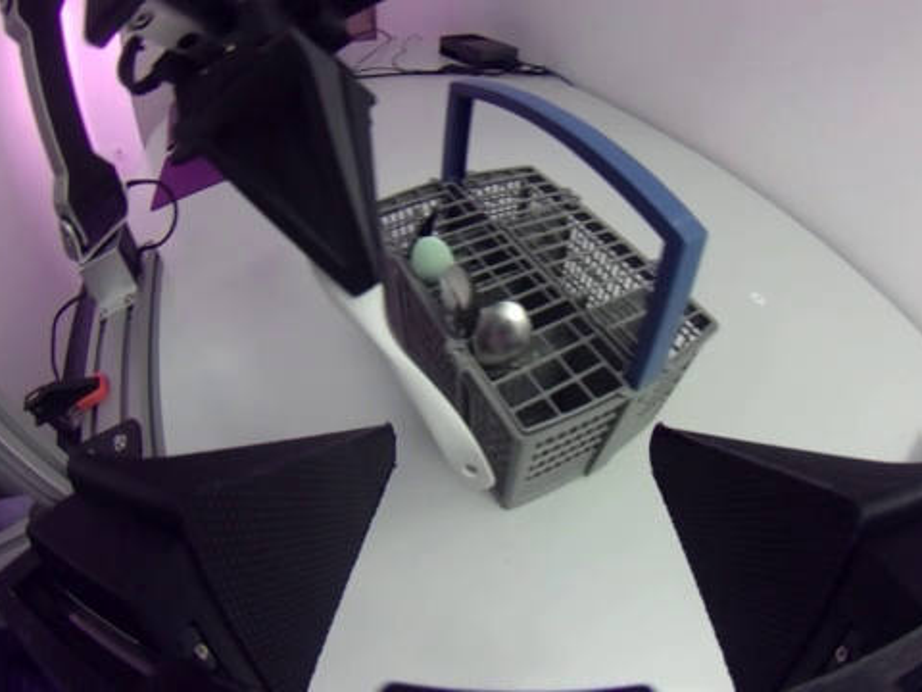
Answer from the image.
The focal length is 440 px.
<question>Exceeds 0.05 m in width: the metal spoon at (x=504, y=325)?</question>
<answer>no</answer>
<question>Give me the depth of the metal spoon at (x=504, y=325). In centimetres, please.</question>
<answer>20.7 cm</answer>
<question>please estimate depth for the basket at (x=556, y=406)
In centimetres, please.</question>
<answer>21.8 cm</answer>
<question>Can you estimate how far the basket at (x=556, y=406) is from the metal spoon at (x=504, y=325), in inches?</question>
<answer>1.9 in</answer>
